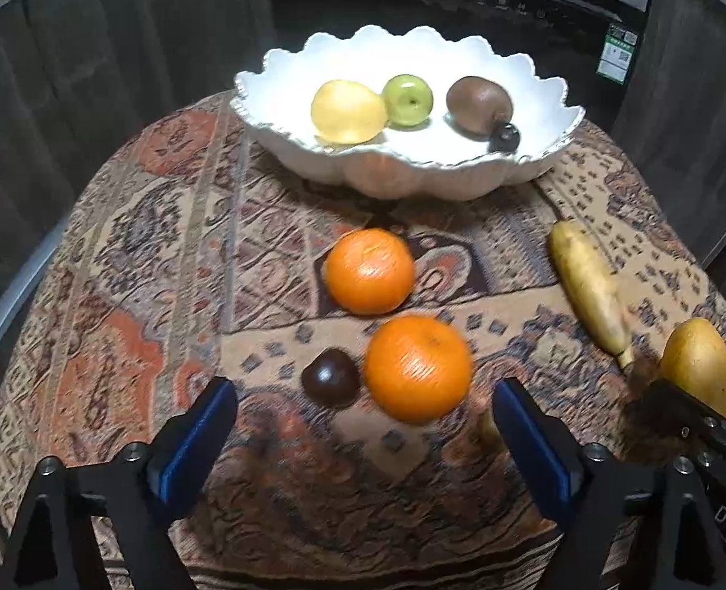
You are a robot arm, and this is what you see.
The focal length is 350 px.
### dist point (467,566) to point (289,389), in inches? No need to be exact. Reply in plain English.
A straight line from point (467,566) to point (289,389) would be 5 in long.

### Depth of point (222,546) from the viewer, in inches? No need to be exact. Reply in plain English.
Point (222,546) sits 5 in from the camera.

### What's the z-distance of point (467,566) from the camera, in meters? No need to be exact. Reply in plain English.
From the viewpoint of this photo, point (467,566) is 0.11 m away.

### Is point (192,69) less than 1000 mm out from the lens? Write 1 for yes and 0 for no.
1

